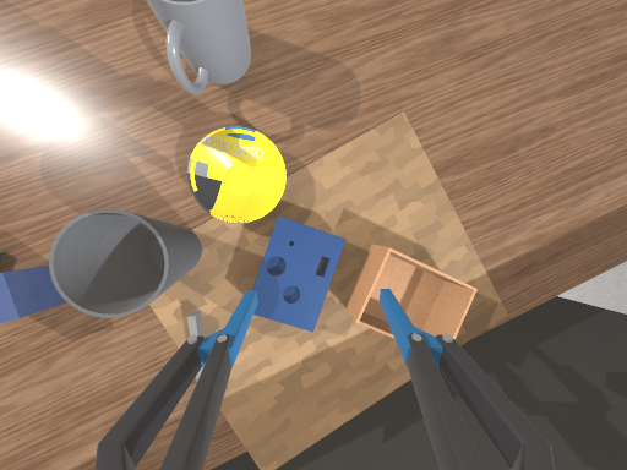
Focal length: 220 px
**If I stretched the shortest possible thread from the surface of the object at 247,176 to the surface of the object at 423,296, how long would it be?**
13.2 cm.

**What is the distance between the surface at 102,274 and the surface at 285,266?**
17.0 cm.

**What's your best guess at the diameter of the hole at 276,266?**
2.3 cm.

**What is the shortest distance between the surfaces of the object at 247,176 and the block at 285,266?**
1.0 cm.

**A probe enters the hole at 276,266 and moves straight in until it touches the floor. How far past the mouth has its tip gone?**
0.9 cm.

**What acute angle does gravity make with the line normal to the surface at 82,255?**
83°.

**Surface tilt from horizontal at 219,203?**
40°.

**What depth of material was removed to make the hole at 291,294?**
0.7 cm.

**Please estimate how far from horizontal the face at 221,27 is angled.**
89°.

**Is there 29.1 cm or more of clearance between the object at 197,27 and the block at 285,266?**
No.

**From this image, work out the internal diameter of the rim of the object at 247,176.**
10.2 cm.

